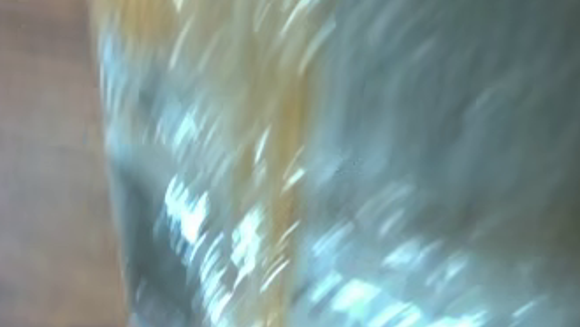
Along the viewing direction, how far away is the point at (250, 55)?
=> 103 millimetres
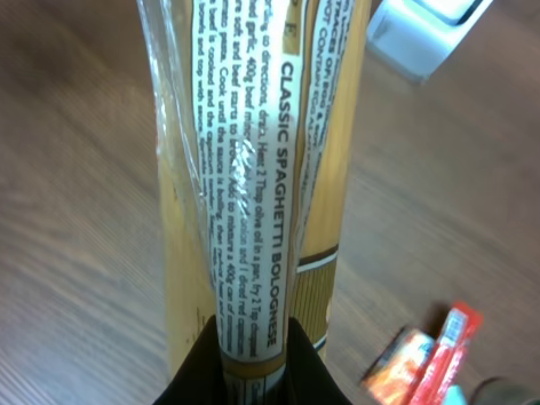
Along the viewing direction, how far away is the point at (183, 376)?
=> 63 millimetres
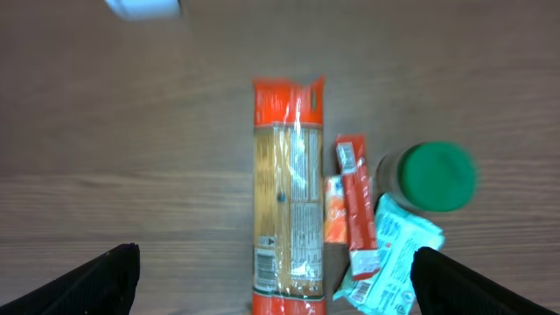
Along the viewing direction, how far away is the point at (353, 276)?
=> 301 millimetres
